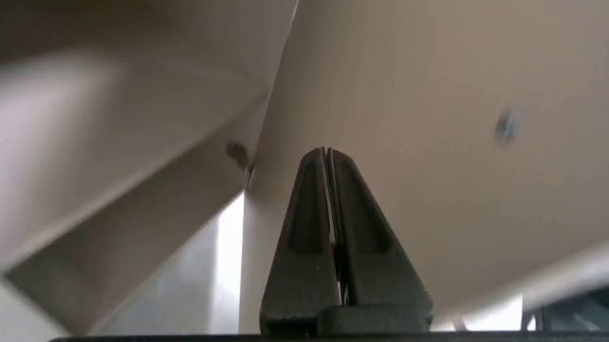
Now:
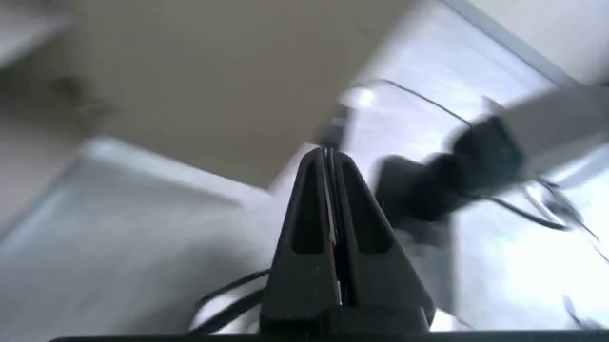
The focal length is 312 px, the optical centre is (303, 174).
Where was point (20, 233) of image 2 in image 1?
[162, 278]
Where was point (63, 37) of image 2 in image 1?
[256, 111]
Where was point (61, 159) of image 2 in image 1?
[213, 214]
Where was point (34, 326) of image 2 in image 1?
out of view
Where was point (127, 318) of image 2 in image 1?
out of view
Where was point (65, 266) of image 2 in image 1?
[191, 318]
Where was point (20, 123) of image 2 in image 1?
[189, 179]
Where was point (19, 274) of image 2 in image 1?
[156, 318]
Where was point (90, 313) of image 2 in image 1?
out of view
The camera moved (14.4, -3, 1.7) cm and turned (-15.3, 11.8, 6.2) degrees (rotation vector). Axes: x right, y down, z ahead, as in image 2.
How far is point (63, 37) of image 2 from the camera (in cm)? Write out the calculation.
In image 1: (256, 111)
Lens distortion: small
Corrected for the turn = (256, 111) rotated by (15.3, -11.8, -6.2) degrees = (166, 20)
Shift in x = 166 - 63 = 103 px
Pixels from centre = 166 - 303 = -137 px
Depth = (focal length × move right - pixels from centre × move ahead) / shift = (312 × 14.4 - (-137) × 1.7) / 103 = (4492.8 - (-232.9)) / 103 = 4725.7 / 103 = 45.9 cm
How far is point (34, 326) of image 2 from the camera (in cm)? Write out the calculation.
In image 1: out of view, so can't triangulate
Depth by eye ≈ 56.8 cm
